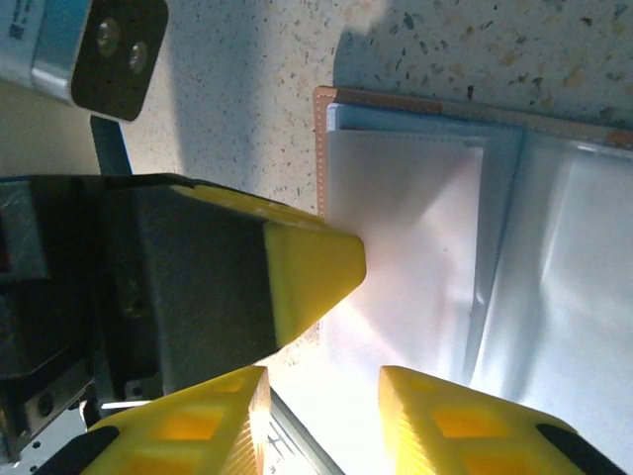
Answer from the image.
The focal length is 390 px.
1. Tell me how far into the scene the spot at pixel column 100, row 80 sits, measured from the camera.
About 0.114 meters.
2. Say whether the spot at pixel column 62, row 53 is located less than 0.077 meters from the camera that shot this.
Nope.
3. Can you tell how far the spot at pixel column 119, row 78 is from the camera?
About 0.123 meters.
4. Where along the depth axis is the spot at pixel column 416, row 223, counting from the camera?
About 0.120 meters.
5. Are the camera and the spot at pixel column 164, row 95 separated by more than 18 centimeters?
Yep.
